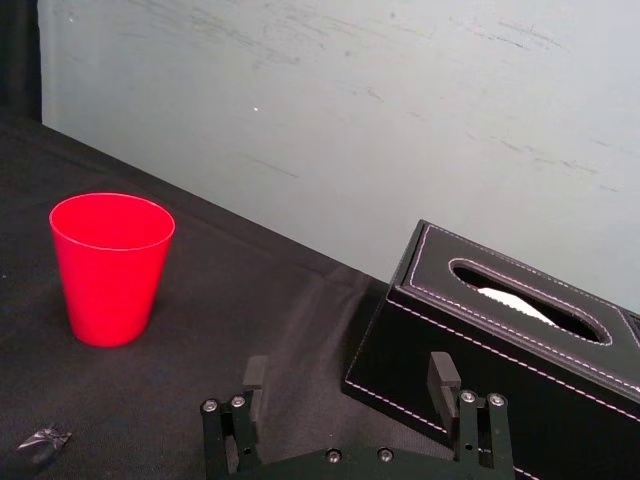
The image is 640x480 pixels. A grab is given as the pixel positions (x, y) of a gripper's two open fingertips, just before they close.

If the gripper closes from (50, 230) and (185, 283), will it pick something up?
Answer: Yes

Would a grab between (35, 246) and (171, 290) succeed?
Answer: Yes

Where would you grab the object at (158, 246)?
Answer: [[27, 256], [187, 261]]

